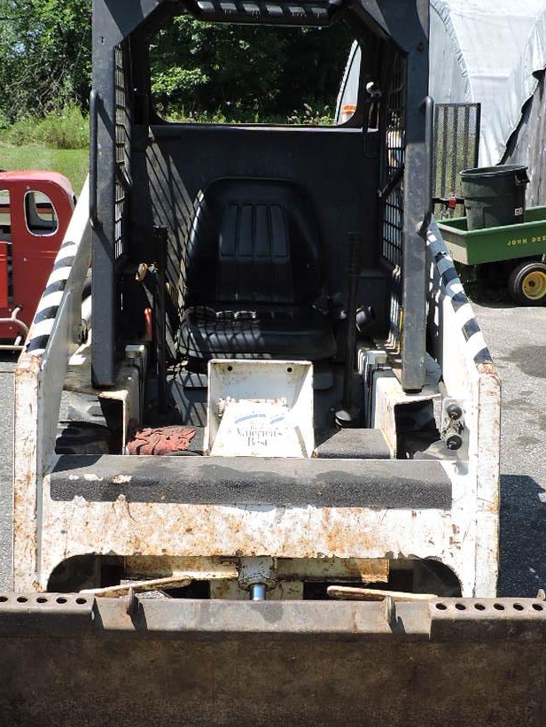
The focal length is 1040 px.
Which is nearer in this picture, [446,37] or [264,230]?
[264,230]

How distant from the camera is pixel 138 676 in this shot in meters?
3.07

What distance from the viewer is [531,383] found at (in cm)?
902

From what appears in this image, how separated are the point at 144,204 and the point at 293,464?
90.3 inches

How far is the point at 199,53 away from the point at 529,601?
2132 cm

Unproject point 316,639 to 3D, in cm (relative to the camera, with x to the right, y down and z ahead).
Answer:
(13, 81, 301)

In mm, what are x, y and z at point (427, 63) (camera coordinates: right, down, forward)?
(578, -1119, 3992)

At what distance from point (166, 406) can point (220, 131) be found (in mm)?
1553

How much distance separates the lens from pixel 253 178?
534cm

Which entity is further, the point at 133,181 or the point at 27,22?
the point at 27,22

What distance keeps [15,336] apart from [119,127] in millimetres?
4767

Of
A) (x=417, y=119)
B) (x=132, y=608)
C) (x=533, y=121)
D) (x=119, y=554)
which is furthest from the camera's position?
(x=533, y=121)

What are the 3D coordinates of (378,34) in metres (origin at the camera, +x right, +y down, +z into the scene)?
(0.42, -1.30, 4.24)

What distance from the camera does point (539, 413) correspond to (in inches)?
318

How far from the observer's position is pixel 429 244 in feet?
14.8

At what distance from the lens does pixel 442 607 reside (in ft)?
9.51

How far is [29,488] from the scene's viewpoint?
3414 mm

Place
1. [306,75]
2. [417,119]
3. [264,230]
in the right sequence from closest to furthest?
1. [417,119]
2. [264,230]
3. [306,75]

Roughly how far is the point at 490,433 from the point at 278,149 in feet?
8.21

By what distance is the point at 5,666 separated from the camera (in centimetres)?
305

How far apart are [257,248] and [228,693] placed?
102 inches

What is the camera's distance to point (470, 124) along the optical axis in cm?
1676

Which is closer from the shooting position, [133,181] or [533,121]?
[133,181]
